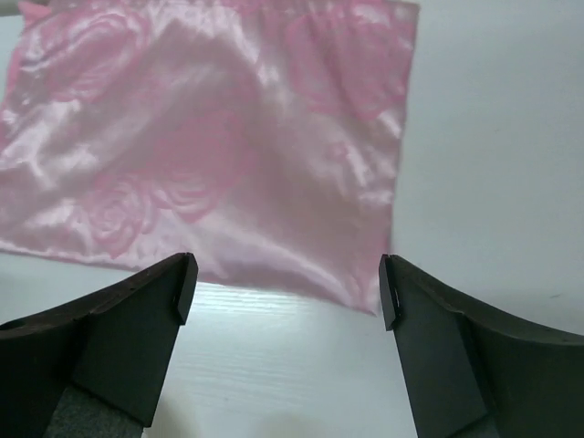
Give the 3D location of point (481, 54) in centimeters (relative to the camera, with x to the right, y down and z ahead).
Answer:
(20.1, -18.0, 39.3)

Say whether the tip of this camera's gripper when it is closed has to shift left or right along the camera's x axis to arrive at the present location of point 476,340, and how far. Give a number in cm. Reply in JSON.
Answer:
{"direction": "right", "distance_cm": 4.2}

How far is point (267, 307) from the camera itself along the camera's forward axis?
368mm

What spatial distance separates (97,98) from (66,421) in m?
0.49

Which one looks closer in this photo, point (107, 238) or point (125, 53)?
point (107, 238)

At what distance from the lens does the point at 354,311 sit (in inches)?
13.85

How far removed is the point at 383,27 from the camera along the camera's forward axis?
42.1cm

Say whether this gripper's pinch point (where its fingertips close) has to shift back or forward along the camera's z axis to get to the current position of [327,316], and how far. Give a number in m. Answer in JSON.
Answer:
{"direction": "forward", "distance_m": 0.206}

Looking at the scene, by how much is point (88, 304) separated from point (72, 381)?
0.072 ft

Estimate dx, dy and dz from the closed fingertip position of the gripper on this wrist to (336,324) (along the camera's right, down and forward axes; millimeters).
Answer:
(41, 87, 203)

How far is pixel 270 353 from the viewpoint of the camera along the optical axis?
0.36 m

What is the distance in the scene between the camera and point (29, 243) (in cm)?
43.6

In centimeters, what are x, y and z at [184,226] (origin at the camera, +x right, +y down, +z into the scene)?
(-13.0, 1.2, 40.5)

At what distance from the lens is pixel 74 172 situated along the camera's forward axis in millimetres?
448

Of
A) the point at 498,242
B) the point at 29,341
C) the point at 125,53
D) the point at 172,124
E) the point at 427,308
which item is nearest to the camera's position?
the point at 29,341

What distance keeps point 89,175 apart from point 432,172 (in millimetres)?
405

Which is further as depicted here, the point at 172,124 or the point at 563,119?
the point at 172,124

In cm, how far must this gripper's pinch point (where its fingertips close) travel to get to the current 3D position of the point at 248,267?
23.9

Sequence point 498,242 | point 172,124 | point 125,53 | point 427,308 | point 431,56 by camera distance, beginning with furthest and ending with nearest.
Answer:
point 125,53
point 172,124
point 431,56
point 498,242
point 427,308

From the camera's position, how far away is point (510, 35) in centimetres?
39.3

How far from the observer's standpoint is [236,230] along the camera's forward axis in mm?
392

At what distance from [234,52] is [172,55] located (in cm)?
8.7

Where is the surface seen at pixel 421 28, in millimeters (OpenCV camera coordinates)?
(141, -218, 413)

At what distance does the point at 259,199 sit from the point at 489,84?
27.9 cm

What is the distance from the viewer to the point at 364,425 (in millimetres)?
327

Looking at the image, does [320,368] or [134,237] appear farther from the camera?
[134,237]
